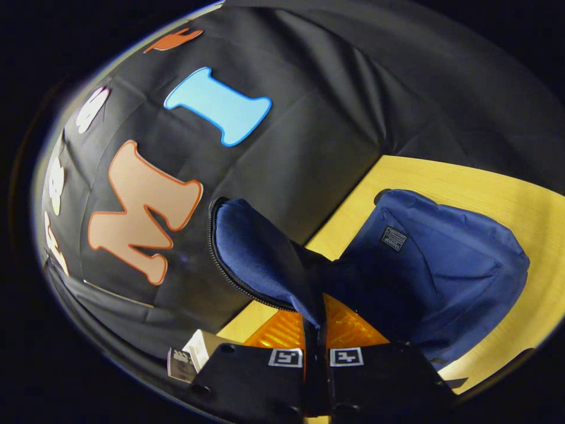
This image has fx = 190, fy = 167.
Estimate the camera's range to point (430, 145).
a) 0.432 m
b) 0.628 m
a
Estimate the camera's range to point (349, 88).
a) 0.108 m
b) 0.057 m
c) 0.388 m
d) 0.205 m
c
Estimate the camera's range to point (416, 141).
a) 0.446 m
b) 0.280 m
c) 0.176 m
a
